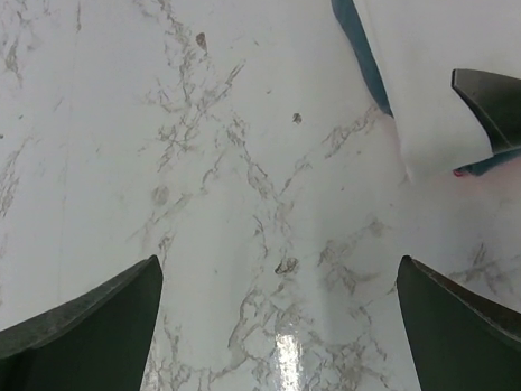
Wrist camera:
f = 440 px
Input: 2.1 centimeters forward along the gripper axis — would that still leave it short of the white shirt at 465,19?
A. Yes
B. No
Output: A
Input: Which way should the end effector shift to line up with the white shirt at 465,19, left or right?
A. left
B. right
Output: B
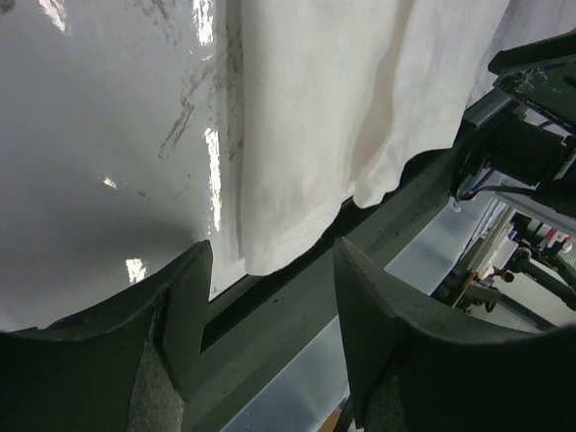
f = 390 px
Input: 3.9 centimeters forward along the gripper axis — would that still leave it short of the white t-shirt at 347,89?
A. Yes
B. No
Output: A
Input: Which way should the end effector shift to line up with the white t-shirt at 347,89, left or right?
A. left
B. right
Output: B
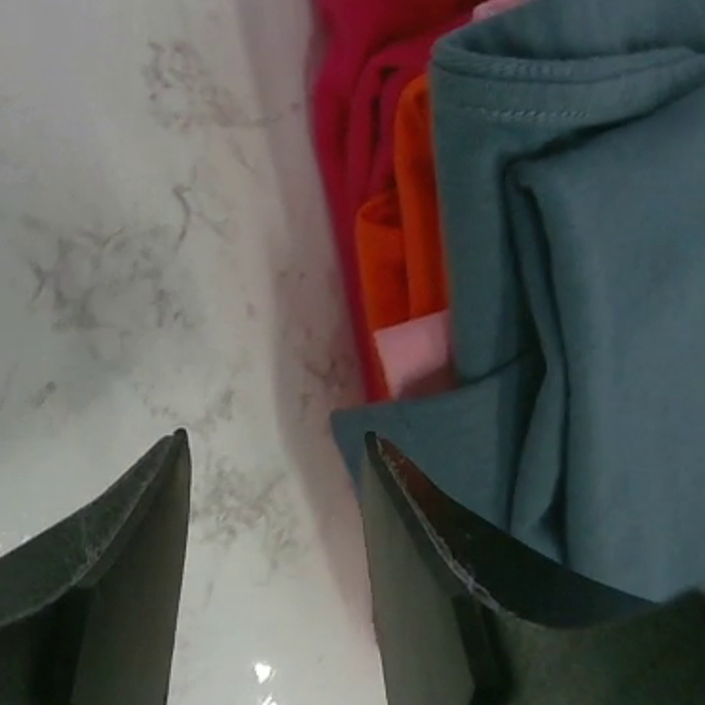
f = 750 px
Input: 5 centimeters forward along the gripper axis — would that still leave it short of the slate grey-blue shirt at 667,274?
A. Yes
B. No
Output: B
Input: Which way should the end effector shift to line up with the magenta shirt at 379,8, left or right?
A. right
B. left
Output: A
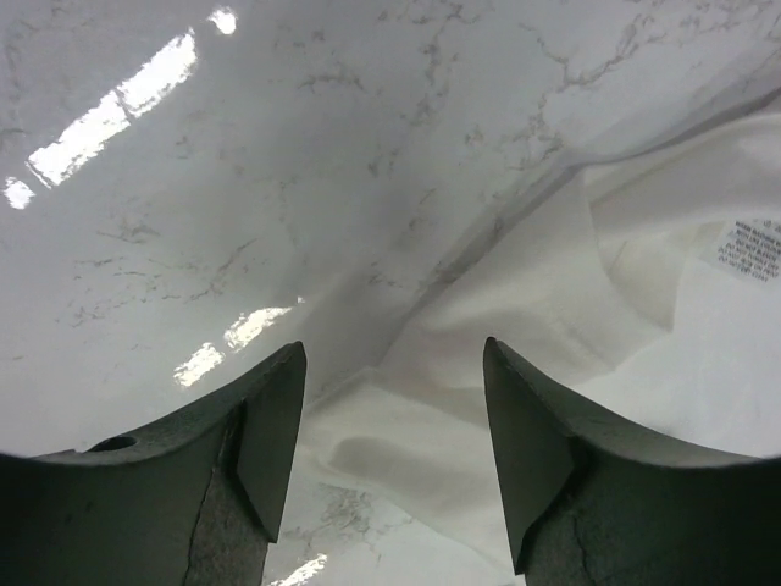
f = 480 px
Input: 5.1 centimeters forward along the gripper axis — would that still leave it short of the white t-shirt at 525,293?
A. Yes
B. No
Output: B
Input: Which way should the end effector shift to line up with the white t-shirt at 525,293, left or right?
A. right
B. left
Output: A
